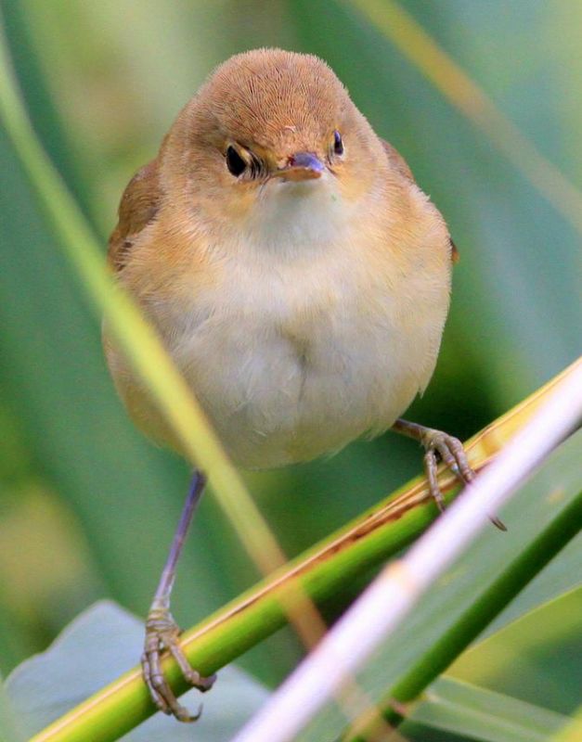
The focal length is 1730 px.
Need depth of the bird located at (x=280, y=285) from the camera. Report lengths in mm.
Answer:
It's 226 mm away.
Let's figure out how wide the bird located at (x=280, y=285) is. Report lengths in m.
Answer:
I'd put it at 0.045 m.
